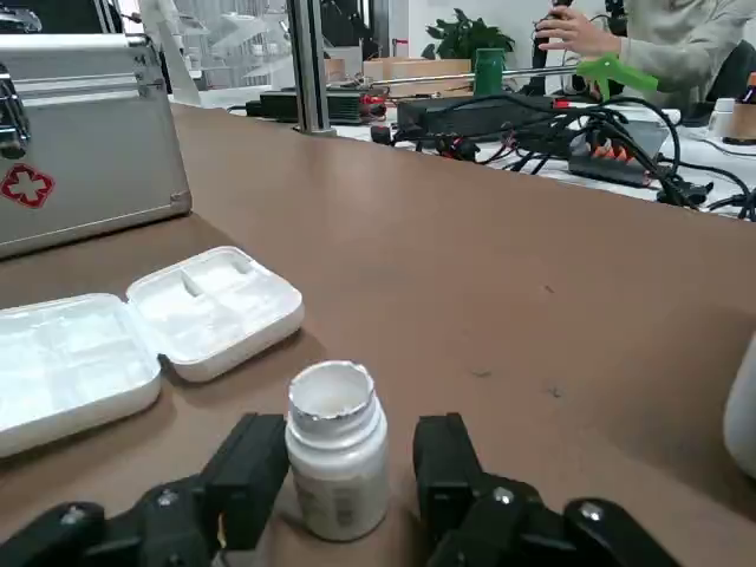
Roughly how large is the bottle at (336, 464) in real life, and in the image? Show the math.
Real size ≈ 6.0 cm
Edges: (335, 361), (338, 540)
Apparent size = sqrt((338 - 335)^2 + (540 - 361)^2) = 179 px
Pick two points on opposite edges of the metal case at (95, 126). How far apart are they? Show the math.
Real size ≈ 15.9 cm
Edges: (95, 34), (95, 234)
Apparent size = 234 - 34 = 200 px
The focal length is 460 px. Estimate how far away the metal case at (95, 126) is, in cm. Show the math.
Depth = focal length * real size / apparent size = 460 * 15.9 / 200 = 36.6 cm
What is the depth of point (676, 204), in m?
0.452
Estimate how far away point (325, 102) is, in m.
0.789
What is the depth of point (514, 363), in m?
0.234
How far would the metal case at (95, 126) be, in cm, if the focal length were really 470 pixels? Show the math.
Depth = focal length * real size / apparent size = 470 * 15.9 / 200 = 37.4 cm
